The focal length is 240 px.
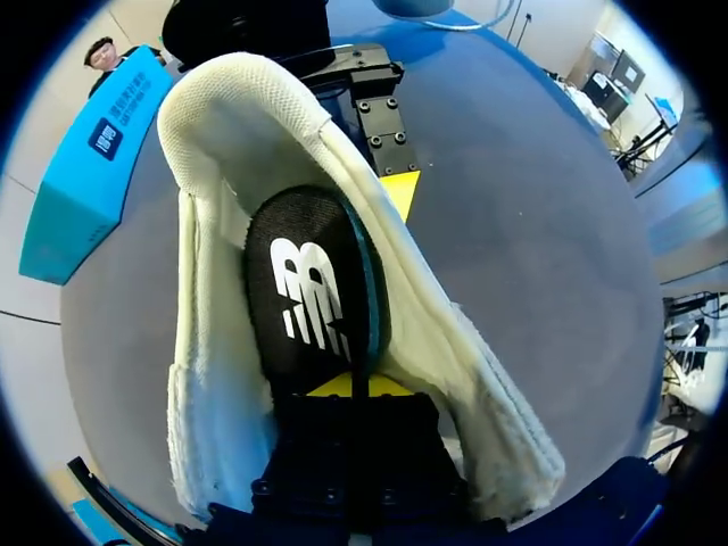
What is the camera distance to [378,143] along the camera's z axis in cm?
9.8

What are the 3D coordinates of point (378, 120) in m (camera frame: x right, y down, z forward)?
(0.008, -0.076, 0.097)

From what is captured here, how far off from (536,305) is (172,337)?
0.898 feet

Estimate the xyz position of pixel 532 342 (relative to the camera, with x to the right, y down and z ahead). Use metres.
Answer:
(0.116, 0.044, 0.129)

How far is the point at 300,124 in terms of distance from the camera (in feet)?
0.179

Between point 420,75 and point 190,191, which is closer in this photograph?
point 190,191

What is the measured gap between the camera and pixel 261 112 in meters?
0.052

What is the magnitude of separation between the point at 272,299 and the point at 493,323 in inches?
5.04

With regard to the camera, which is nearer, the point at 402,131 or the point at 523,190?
the point at 402,131

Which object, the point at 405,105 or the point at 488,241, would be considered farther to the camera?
the point at 405,105

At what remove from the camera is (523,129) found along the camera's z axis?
161mm

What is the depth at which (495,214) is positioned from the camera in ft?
0.481

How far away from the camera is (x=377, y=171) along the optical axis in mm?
100

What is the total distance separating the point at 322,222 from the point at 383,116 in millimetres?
61

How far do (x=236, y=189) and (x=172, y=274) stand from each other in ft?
0.432

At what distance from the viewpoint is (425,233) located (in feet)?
0.481

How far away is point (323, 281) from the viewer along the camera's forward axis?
0.101m
